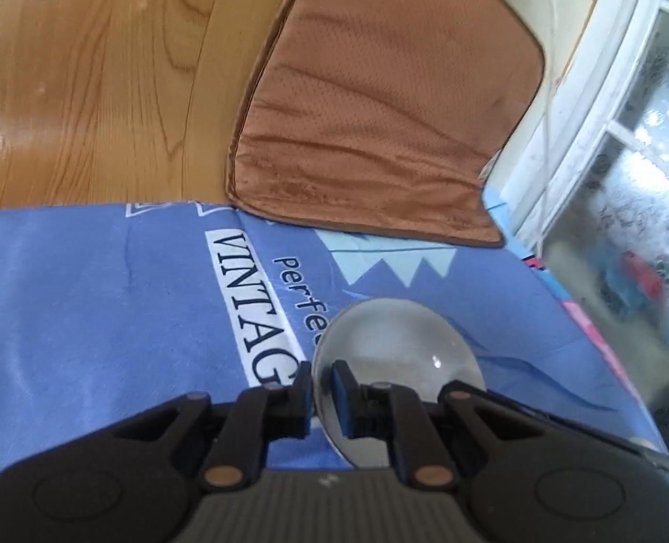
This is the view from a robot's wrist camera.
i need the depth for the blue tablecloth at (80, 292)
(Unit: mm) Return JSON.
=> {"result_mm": 174}
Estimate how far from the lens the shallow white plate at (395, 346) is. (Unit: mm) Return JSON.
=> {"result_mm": 173}
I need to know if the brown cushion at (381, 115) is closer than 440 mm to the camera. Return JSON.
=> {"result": true}
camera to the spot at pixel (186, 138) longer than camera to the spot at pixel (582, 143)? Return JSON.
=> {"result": false}
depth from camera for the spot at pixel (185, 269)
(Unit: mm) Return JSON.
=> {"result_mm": 221}
